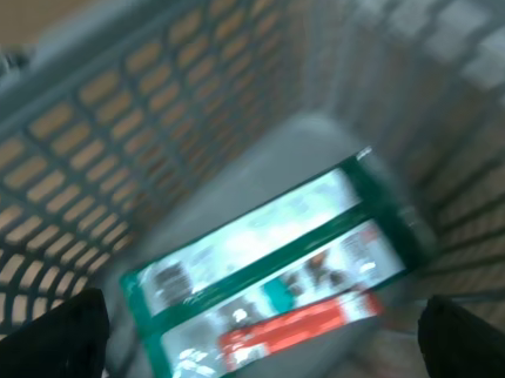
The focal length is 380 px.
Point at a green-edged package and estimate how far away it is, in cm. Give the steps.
Location: (325, 242)
Edge pixels: (144, 342), (399, 210)
Apparent span = sqrt((399 - 144)**2 + (342 - 210)**2) = 287 px
Actual span ~ 30.4 cm
Depth = focal length * actual span / apparent span = 380 * 30.4 / 287 = 40.3 cm
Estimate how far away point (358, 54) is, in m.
0.355
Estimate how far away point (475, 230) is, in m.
0.339
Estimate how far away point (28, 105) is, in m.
0.223
